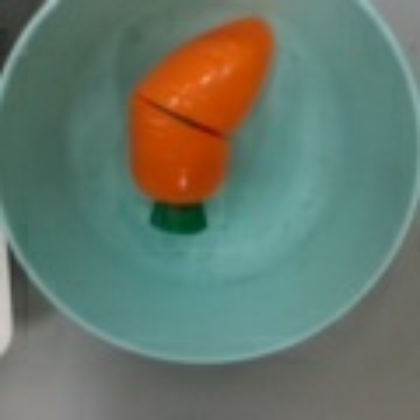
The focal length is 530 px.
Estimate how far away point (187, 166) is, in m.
0.172
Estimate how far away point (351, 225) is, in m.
0.185
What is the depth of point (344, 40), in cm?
17.1
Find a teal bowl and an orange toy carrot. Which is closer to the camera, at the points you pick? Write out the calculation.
Teal bowl: at (320, 197), depth ≈ 20.1 cm
Orange toy carrot: at (183, 113), depth ≈ 16.6 cm
Compare the depths: 16.6 < 20.1
Answer: orange toy carrot
